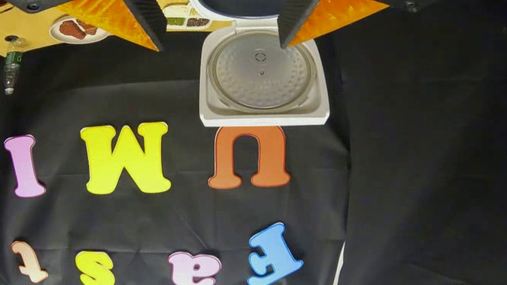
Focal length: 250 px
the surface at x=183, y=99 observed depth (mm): 848
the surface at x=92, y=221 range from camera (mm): 777
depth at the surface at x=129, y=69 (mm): 771
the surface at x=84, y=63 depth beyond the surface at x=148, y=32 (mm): 599
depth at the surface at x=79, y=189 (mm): 756
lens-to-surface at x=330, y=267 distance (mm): 1020
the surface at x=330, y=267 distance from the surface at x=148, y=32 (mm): 1270
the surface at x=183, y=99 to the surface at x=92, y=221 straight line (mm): 672
